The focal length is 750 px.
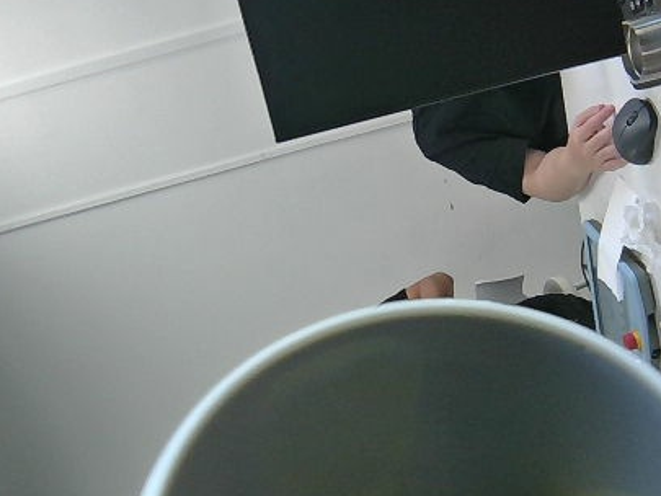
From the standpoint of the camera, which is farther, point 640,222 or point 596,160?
point 596,160

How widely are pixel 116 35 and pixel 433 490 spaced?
8.368 ft

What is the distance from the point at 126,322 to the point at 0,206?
1.933 feet

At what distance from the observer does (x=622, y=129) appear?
99.5 centimetres

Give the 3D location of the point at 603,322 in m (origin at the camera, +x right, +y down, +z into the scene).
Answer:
(0.500, 0.136, 1.356)

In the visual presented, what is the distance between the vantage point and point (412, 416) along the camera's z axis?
140 mm

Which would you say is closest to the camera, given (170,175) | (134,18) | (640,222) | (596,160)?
(640,222)

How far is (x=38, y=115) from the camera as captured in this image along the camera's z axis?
8.458 feet

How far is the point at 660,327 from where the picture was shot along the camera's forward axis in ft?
3.724

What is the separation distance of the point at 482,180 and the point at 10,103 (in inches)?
68.76

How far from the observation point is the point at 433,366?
13.5 centimetres

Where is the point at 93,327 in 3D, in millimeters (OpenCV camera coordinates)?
(-874, 294, 2855)

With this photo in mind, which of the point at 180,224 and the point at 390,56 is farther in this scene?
the point at 180,224

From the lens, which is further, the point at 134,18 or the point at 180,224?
the point at 180,224

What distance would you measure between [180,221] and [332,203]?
1.775 feet

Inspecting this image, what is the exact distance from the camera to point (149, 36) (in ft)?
8.159

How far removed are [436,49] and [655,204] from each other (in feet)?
1.751

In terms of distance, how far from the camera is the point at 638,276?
3.694 ft

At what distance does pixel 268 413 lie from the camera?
127mm

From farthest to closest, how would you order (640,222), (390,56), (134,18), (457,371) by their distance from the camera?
1. (134,18)
2. (640,222)
3. (390,56)
4. (457,371)

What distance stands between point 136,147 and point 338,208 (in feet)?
2.359

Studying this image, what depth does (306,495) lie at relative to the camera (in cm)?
13.8

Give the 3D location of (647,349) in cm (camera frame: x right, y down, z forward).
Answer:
(49.8, 16.1, 115.7)
